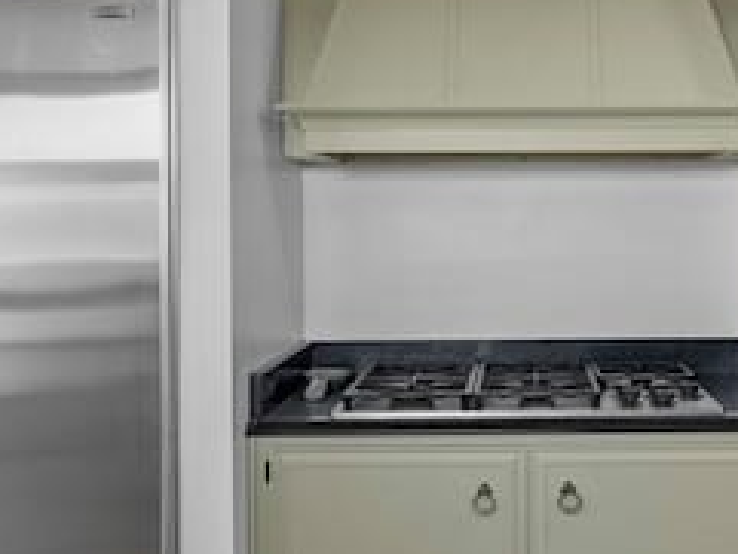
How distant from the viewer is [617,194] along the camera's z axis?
374 centimetres

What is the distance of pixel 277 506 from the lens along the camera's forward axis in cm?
315

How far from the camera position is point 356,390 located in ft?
11.4

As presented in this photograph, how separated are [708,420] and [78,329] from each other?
57.6 inches

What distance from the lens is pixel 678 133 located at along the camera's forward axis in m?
3.29

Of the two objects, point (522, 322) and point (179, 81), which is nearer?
point (179, 81)

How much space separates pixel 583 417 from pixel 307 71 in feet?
4.03

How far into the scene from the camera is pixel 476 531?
122 inches

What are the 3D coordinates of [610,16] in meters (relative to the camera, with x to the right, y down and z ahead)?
(0.65, -0.70, 3.39)

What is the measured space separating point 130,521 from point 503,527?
0.85 m

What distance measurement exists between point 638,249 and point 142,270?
151 centimetres

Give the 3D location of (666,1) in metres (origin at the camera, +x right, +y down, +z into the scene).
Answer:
(0.80, -0.74, 3.39)

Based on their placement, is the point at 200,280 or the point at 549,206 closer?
the point at 200,280

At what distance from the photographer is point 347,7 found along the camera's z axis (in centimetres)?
347

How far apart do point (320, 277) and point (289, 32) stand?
28.5 inches

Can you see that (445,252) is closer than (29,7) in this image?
No

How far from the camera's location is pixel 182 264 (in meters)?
2.99

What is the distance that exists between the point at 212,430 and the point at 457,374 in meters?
0.90

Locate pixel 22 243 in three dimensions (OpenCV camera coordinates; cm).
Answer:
(-75, -8, 297)

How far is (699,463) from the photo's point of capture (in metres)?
3.03

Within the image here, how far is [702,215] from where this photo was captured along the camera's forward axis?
3703 millimetres
